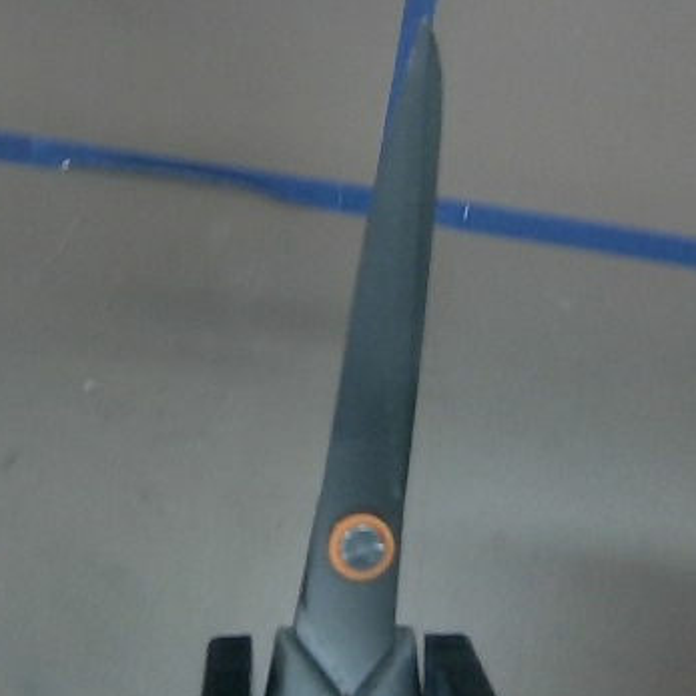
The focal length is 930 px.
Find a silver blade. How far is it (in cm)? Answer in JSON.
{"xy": [352, 566], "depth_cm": 14.9}
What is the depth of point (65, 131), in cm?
31.1
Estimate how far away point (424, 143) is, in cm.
15.6
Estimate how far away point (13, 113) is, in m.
0.311
